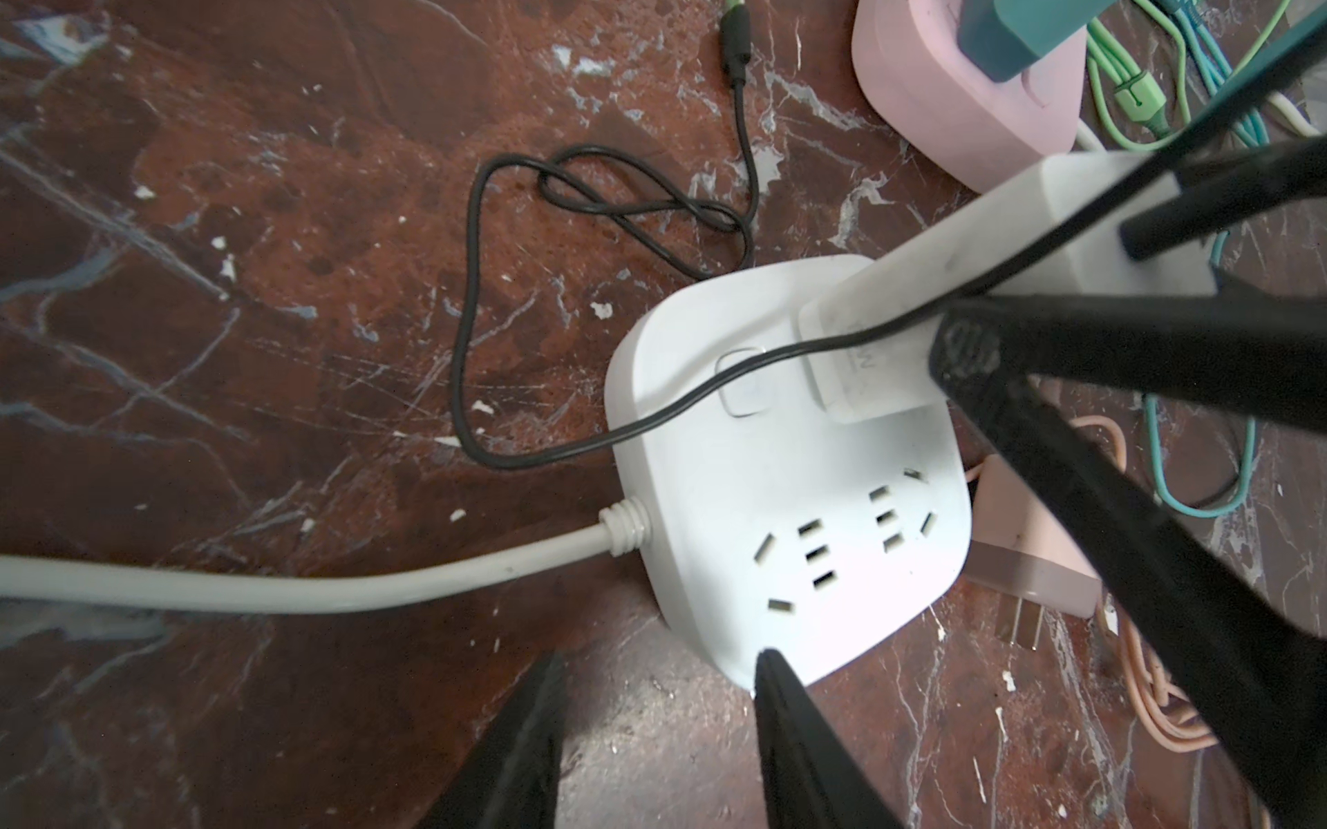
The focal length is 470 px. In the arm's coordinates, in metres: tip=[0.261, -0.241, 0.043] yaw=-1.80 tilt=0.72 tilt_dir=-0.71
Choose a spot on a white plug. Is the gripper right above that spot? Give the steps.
White plug: pixel (970, 247)
Spot straight below the gripper: (606, 634)
Gap right in the picture ≈ 0.045 m
Gap up in the picture ≈ 0.076 m
Picture right, in the arm's axes = (cos(yaw), sin(yaw)) = (cos(-1.80), sin(-1.80)) = (-0.227, -0.974)
Picture up, in the arm's axes = (-sin(yaw), cos(yaw)) = (0.974, -0.227)
Move = gap right · picture right + gap up · picture up = 0.045 · (-0.227, -0.974) + 0.076 · (0.974, -0.227) = (0.064, -0.061) m
New position = tip + move = (0.261, -0.241) + (0.064, -0.061) = (0.325, -0.302) m
Length of the move = √(0.064² + (-0.061)²) = 0.088 m
Lined up (within 0.02 m)? 0.088 ≥ 0.02, so no
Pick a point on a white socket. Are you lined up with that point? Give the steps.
White socket: pixel (789, 517)
Spot straight below the gripper: (606, 634)
Gap right in the picture ≈ 0.037 m
Gap up in the picture ≈ 0.029 m
Picture right, in the arm's axes = (cos(yaw), sin(yaw)) = (cos(-1.80), sin(-1.80)) = (-0.227, -0.974)
Picture up, in the arm's axes = (-sin(yaw), cos(yaw)) = (0.974, -0.227)
Move = gap right · picture right + gap up · picture up = 0.037 · (-0.227, -0.974) + 0.029 · (0.974, -0.227) = (0.020, -0.043) m
New position = tip + move = (0.261, -0.241) + (0.020, -0.043) = (0.281, -0.284) m
Length of the move = √(0.020² + (-0.043)²) = 0.047 m
Lined up (within 0.02 m)? 0.047 ≥ 0.02, so no
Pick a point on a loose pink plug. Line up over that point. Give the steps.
Loose pink plug: pixel (1034, 568)
Spot straight below the gripper: (606, 634)
Gap right in the picture ≈ 0.139 m
Gap up in the picture ≈ 0.012 m
Picture right, in the arm's axes = (cos(yaw), sin(yaw)) = (cos(-1.80), sin(-1.80)) = (-0.227, -0.974)
Picture up, in the arm's axes = (-sin(yaw), cos(yaw)) = (0.974, -0.227)
Move = gap right · picture right + gap up · picture up = 0.139 · (-0.227, -0.974) + 0.012 · (0.974, -0.227) = (-0.020, -0.138) m
New position = tip + move = (0.261, -0.241) + (-0.020, -0.138) = (0.241, -0.379) m
Length of the move = √((-0.020)² + (-0.138)²) = 0.139 m
Lined up before moving (within 0.02 m)? 0.139 ≥ 0.02, so no
